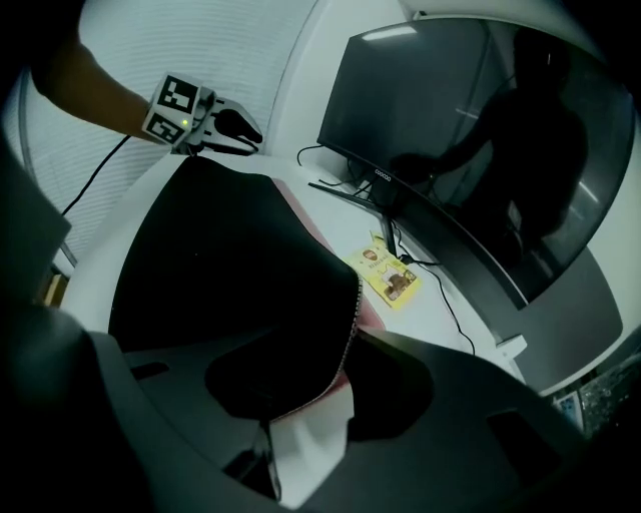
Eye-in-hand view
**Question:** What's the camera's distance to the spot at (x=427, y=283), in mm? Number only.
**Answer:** 230

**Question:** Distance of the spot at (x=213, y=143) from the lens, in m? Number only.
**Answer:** 0.181

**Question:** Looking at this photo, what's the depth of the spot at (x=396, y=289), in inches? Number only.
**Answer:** 7.0

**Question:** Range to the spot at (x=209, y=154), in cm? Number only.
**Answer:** 37.1

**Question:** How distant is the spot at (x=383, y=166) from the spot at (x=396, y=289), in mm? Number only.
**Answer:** 236

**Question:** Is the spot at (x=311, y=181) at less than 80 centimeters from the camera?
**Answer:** Yes

